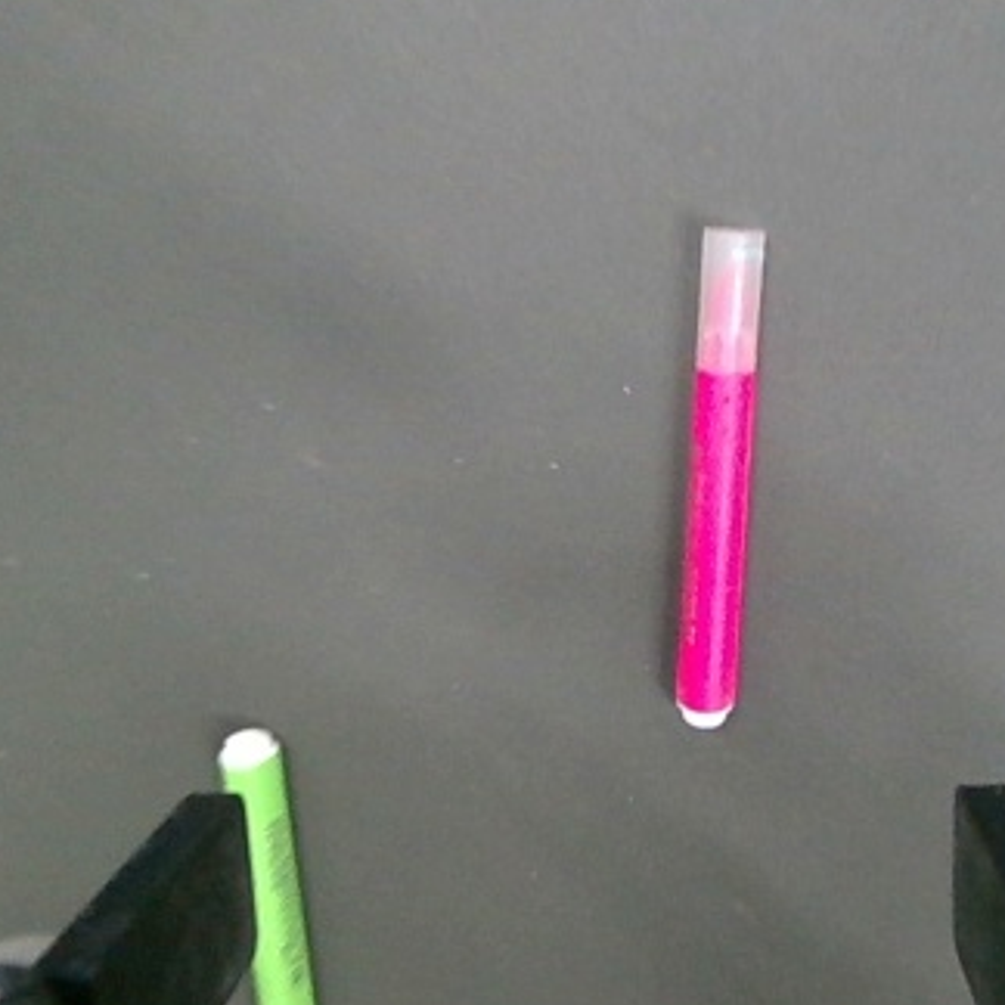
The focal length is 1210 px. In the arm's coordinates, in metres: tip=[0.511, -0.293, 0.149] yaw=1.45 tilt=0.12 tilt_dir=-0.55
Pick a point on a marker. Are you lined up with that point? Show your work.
Marker: at (730, 252)
Where the gripper would land: (673, 527)
Offset right in the image ≈ 0.016 m
Offset up in the image ≈ 0.073 m
Image right, in the arm's axes = (cos(yaw), sin(yaw)) = (cos(1.45), sin(1.45)) = (0.121, 0.993)
Image up, in the arm's axes = (-sin(yaw), cos(yaw)) = (-0.993, 0.121)
Move = offset right × image right + offset up × image up = 0.016 × (0.121, 0.993) + 0.073 × (-0.993, 0.121) = (-0.071, 0.025) m
Goal = tip + move = (0.511, -0.293) + (-0.071, 0.025) = (0.440, -0.268) m
Distance to move = √((-0.071)² + 0.025²) = 0.075 m
Lined up (within 0.02 m)? 0.075 ≥ 0.02, so no
